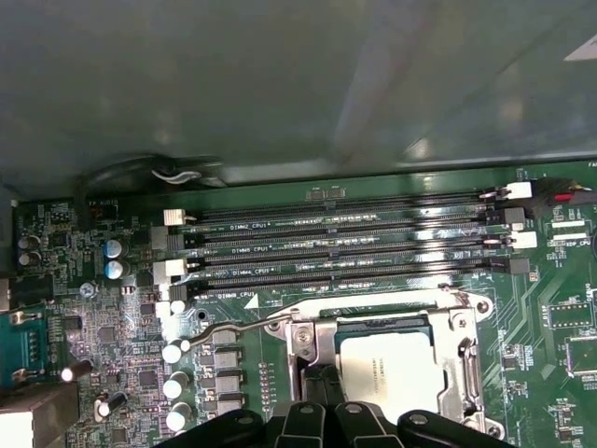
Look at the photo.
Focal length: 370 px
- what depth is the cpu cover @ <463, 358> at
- 15.9 centimeters
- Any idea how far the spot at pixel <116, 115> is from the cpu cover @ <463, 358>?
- 15.9 centimeters
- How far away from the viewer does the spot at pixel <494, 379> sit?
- 16.5 centimeters
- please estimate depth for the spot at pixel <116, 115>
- 8.9 centimeters
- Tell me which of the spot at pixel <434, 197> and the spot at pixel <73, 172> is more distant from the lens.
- the spot at pixel <434, 197>
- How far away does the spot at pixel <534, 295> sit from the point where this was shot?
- 16.6 centimeters
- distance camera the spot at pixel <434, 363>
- 15.7 centimeters
